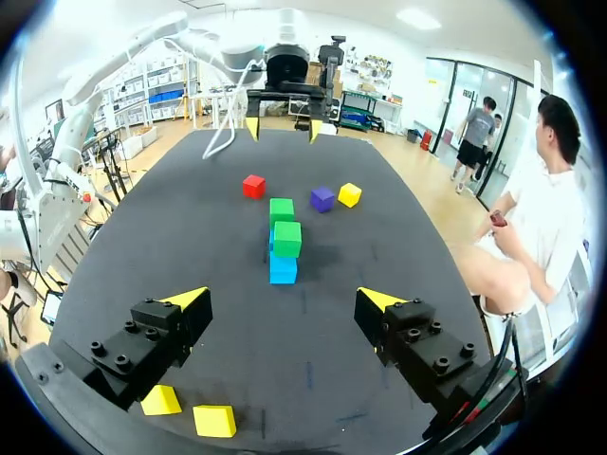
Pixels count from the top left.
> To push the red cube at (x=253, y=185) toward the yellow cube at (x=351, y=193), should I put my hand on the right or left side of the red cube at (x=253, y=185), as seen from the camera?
left
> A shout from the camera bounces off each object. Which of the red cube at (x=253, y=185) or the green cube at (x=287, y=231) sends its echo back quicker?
the green cube
